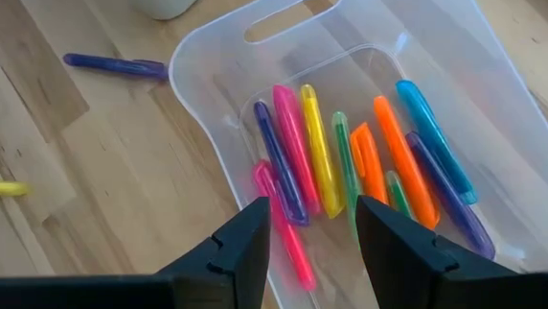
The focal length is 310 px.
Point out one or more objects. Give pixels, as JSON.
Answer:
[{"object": "clear bin", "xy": [262, 87]}]

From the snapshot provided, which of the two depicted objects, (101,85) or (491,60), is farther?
(101,85)

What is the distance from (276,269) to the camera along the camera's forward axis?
0.21 metres

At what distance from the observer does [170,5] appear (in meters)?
0.23

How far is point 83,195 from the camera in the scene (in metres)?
0.24

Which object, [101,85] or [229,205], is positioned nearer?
[229,205]

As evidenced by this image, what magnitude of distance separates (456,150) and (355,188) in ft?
0.23

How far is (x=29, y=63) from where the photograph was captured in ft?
0.85

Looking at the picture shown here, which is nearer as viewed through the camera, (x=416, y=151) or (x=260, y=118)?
(x=416, y=151)

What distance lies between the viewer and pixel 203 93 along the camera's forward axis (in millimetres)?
231

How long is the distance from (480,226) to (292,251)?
0.382 ft

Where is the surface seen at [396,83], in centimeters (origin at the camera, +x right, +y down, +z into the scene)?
(8.1, -4.6, 20.2)

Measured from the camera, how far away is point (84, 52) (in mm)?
252

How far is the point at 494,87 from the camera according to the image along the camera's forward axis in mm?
197

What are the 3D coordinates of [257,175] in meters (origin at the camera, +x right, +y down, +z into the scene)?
(-0.011, 0.014, 0.210)

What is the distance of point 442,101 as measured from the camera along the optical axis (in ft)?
0.66

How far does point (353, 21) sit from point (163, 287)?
22.4cm

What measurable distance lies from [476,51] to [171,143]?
220 millimetres
